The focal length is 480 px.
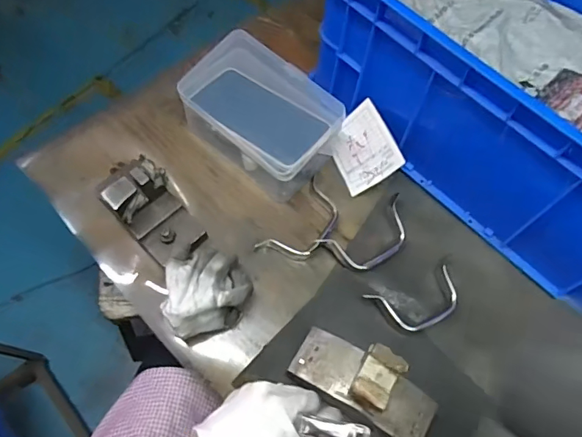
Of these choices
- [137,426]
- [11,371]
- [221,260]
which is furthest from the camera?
[11,371]

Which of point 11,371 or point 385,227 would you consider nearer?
point 385,227

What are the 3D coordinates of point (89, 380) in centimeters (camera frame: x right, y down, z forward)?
(-51.4, 41.4, 123.9)

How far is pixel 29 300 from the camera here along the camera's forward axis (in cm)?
132.6

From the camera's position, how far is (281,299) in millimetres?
543

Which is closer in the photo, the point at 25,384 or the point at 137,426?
the point at 137,426

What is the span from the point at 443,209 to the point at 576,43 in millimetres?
324

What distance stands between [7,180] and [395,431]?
1489mm

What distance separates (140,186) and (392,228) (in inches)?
11.63

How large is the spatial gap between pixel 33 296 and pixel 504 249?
123.7cm

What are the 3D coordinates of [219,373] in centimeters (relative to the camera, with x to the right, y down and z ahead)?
(-7.4, 16.2, 50.6)

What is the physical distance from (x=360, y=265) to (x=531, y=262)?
0.201 m

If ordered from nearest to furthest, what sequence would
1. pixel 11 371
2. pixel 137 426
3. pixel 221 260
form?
pixel 221 260 < pixel 137 426 < pixel 11 371

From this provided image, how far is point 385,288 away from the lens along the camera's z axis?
54.6cm

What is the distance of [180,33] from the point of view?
172.8 cm

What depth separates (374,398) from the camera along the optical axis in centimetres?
39.4

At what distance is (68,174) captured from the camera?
0.567m

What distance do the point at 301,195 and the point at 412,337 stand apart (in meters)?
0.210

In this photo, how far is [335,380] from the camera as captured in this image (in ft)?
1.460

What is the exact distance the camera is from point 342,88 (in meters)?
0.608

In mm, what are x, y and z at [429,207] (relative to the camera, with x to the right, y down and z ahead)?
(172, -13, 601)

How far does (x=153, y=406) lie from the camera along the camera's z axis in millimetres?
580

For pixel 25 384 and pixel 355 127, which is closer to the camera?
pixel 355 127
